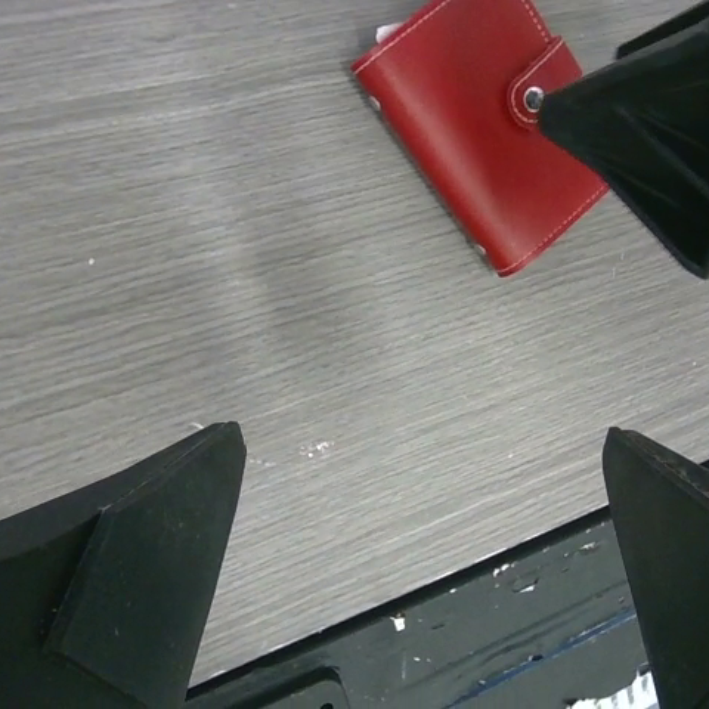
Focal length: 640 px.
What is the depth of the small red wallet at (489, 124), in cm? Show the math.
True size: about 7.9 cm
Opposite edges: (424, 172), (576, 63)
Size in pixels = sqrt((576 - 424)^2 + (172 - 63)^2) = 187 px
Depth = focal length * true size / size in pixels = 640 * 7.9 / 187 = 27.0 cm
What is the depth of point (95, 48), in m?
0.215
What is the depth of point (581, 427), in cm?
31.7
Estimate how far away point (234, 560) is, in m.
0.264
